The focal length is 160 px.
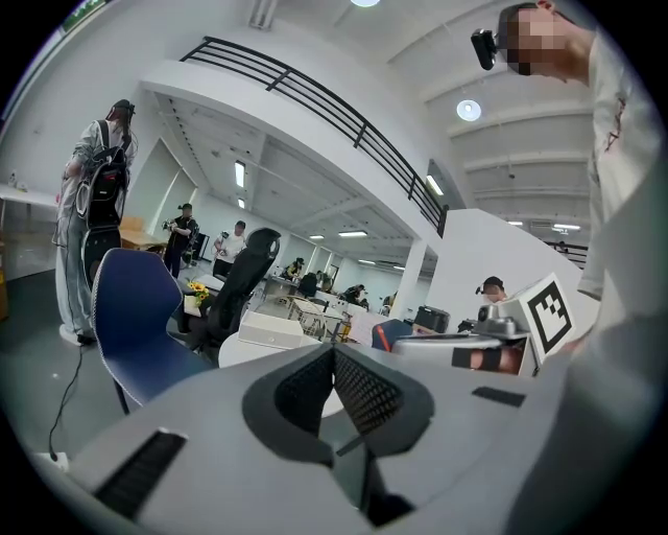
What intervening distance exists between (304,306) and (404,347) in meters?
2.09

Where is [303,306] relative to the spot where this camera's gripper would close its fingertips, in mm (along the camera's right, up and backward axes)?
(-411, -502, -2009)

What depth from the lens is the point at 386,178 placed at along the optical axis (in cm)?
230.8

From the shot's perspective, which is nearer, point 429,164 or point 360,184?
point 360,184

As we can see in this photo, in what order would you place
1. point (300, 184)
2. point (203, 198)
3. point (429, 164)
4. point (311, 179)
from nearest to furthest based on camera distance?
point (311, 179) < point (300, 184) < point (429, 164) < point (203, 198)

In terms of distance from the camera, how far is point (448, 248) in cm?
339.4

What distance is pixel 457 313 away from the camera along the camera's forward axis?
2.75m

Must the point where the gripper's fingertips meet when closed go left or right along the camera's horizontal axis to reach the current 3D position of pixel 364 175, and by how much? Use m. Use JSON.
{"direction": "right", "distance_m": 0.466}

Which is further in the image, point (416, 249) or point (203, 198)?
point (203, 198)

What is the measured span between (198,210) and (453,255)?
7.58 metres

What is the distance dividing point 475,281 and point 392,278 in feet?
8.68

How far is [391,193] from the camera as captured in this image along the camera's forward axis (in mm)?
2419

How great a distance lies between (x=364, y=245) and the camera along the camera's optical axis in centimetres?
493.7

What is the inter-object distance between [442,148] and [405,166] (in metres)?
1.90

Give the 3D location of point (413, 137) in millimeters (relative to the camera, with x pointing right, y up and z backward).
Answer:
(1955, 3107, -2905)

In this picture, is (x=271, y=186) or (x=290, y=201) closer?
(x=271, y=186)

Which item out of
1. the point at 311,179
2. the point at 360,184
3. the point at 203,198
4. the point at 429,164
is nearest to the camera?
the point at 360,184

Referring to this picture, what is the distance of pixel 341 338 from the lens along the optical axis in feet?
10.13

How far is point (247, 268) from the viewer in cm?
86.9

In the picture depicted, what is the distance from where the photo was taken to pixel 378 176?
2.22m

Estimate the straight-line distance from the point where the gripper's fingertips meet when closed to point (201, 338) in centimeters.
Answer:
110.9

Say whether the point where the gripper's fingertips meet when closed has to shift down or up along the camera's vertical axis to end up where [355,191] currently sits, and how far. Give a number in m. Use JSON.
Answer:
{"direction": "up", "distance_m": 1.454}

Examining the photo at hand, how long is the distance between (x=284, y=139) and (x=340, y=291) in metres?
4.61

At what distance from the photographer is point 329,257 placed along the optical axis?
516.0 cm

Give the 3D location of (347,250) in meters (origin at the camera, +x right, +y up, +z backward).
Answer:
(0.506, 0.565, -5.395)

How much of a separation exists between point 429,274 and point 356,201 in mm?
3904

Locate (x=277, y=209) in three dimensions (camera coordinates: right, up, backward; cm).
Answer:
(-187.2, 193.7, -500.7)
